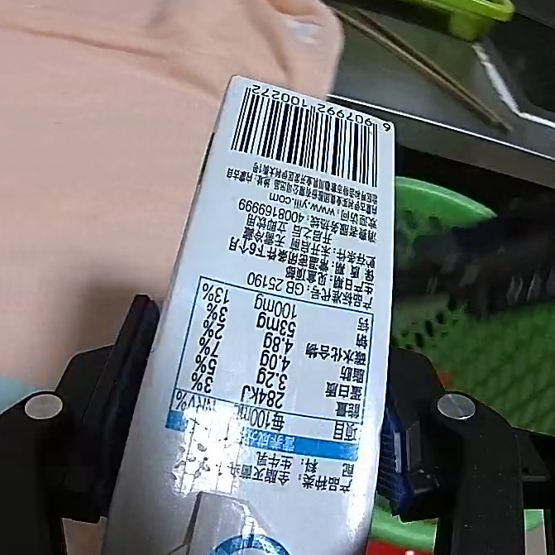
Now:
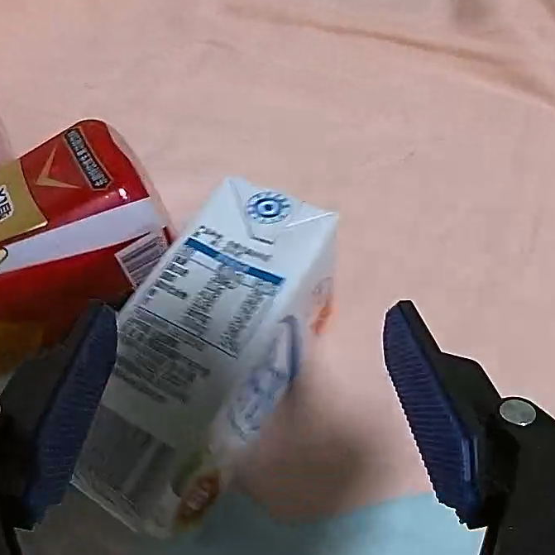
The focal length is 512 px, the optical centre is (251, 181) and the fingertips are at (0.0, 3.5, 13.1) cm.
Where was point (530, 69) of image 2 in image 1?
[191, 63]
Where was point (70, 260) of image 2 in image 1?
out of view
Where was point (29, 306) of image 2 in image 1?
out of view
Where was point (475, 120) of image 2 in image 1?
[123, 100]
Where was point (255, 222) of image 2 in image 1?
out of view
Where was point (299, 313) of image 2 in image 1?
out of view
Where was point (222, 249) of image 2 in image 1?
out of view
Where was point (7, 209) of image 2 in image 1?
out of view
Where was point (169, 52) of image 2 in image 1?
out of view
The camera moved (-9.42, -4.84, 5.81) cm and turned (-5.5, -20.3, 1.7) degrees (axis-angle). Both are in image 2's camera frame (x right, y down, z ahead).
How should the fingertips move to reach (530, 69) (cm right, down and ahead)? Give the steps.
Same point in image 1: (191, 63)
Lens distortion: too large to triangulate
Depth by eye: about 27.9 cm
Right of the camera: about 17.4 cm
Down from the camera: about -6.9 cm
From the fingertips = (right, down, depth) - fingertips = (17.4, -6.9, 27.9) - (0.0, 3.5, 13.1) = (17.4, -10.4, 14.8) cm
Would closing now pinch that exact spot? no
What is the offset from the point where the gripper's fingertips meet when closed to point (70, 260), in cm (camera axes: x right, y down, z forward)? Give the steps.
Same point in image 1: out of view, so can't triangulate
Depth by eye: about 16.1 cm
Right of the camera: about -6.0 cm
Down from the camera: about 2.6 cm
From the fingertips = (right, down, depth) - fingertips = (-6.0, 2.6, 16.1) - (0.0, 3.5, 13.1) = (-6.0, -0.9, 3.0) cm
Would closing now pinch that exact spot? no
